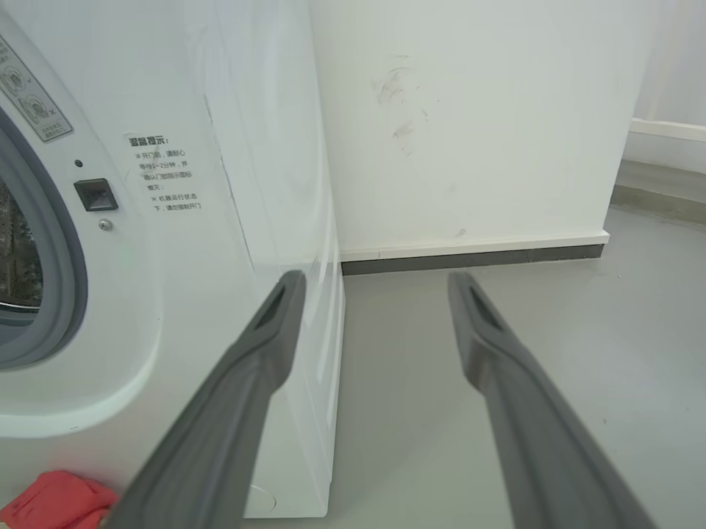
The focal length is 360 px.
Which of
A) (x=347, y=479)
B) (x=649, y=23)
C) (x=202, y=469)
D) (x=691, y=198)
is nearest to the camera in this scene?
(x=202, y=469)

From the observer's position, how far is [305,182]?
1.616 feet

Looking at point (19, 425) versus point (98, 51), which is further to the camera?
point (19, 425)

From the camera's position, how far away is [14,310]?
43.3 centimetres

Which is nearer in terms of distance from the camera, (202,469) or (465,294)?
(202,469)

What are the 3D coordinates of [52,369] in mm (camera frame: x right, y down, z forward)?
(-298, 105, 365)

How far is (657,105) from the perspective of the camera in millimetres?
1229

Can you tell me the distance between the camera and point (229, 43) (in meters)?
0.240

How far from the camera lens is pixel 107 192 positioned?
254mm

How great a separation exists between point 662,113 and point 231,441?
1.740 m

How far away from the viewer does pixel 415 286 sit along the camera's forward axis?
0.932m

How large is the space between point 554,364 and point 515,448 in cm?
73.3

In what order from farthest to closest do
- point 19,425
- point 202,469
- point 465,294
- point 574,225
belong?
1. point 574,225
2. point 19,425
3. point 465,294
4. point 202,469

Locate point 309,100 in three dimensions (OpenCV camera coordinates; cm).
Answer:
(-6.7, -25.6, 56.2)

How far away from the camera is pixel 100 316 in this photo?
32.1cm

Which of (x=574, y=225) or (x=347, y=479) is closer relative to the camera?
(x=347, y=479)

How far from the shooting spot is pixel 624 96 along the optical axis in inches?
29.21

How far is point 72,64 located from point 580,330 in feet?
2.896

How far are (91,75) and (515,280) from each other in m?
0.924

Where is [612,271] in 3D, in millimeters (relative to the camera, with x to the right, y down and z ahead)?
(673, 18, 901)

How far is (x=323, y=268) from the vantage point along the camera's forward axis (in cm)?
59.5

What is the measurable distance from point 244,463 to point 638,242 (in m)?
1.271

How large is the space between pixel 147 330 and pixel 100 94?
19.6cm
